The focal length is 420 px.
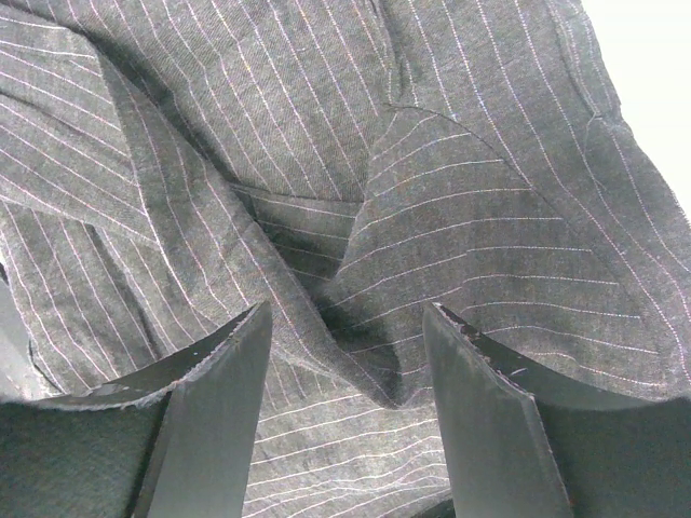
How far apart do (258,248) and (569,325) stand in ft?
0.450

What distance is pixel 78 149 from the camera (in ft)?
0.787

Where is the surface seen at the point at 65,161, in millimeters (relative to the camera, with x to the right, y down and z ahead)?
(-164, -53, 243)

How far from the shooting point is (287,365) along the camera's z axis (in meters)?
0.242

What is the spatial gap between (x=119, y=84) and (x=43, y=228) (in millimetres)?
122

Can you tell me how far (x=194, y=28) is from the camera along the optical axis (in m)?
0.206

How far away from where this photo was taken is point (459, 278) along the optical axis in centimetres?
18.1

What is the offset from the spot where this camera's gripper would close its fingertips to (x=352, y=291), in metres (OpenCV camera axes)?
(0.003, 0.000, 0.039)

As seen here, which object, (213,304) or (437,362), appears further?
(213,304)

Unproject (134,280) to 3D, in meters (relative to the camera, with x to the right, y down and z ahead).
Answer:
(-0.132, 0.016, 0.260)

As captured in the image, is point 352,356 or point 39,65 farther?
point 39,65

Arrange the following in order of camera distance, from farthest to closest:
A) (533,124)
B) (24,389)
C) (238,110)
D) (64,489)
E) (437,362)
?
(24,389), (238,110), (533,124), (437,362), (64,489)

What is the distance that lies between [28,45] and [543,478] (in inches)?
11.87

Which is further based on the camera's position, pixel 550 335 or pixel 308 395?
pixel 308 395

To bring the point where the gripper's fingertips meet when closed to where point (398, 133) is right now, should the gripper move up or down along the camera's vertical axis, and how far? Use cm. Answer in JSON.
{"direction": "up", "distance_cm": 7.1}

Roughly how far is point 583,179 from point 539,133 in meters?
0.026

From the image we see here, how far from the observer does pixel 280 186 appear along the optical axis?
22.0cm

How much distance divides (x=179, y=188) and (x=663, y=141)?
217mm

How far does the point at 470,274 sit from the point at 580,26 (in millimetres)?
106

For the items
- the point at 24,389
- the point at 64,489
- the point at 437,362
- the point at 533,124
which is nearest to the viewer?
the point at 64,489

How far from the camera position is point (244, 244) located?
19.4cm

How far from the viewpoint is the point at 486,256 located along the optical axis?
182 mm

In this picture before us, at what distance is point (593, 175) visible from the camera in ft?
0.561

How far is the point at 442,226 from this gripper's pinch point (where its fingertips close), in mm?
61

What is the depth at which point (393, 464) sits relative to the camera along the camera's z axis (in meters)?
0.224

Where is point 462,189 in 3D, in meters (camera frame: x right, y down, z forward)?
(0.050, -0.028, 0.182)

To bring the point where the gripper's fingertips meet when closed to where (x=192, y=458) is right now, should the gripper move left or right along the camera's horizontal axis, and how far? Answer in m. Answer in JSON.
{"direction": "left", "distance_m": 0.027}
